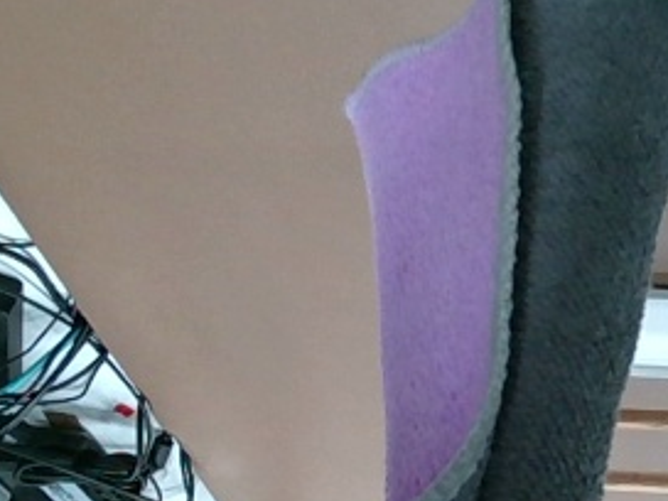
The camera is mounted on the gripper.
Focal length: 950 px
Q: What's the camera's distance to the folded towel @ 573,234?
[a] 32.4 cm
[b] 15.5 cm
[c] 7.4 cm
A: b
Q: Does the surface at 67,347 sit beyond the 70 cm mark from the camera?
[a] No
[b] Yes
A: b
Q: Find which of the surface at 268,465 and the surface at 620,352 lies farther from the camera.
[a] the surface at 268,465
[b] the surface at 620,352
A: a
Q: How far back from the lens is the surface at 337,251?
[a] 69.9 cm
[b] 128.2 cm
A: a
